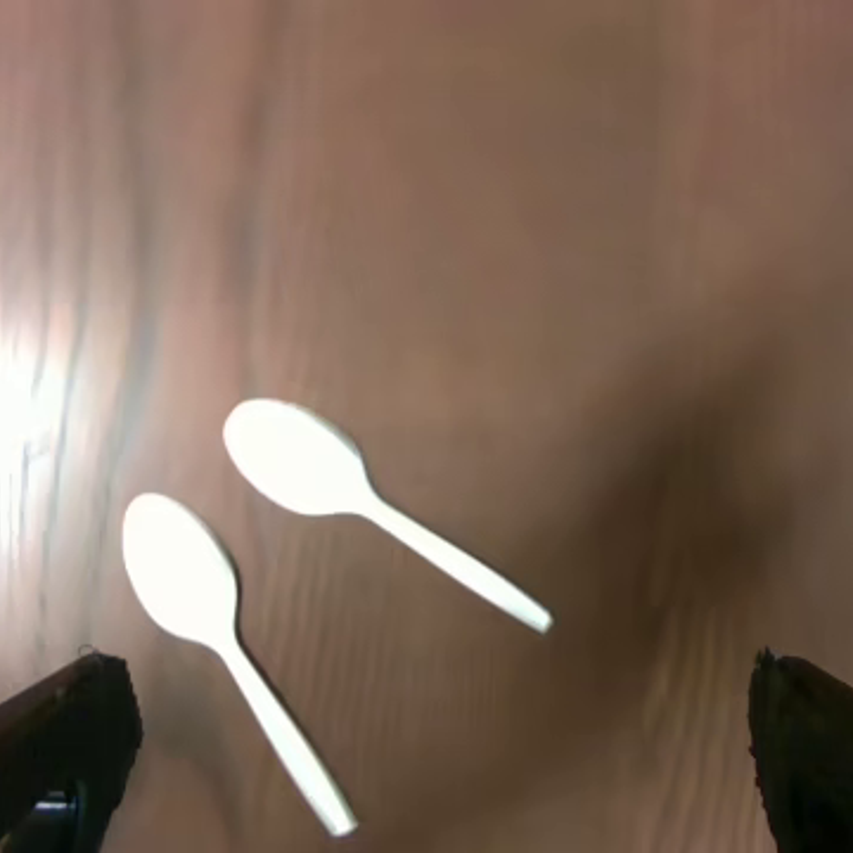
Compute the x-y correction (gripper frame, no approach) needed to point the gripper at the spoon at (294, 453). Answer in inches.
left 2.3, then down 3.2

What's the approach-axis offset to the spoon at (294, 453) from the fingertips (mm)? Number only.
218

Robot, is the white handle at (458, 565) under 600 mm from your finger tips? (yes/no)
Yes

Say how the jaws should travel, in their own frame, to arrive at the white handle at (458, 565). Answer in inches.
right 0.4, then down 5.3, then forward 8.4

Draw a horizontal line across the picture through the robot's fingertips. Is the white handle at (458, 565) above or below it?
Above

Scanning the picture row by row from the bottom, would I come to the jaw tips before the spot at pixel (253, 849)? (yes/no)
No

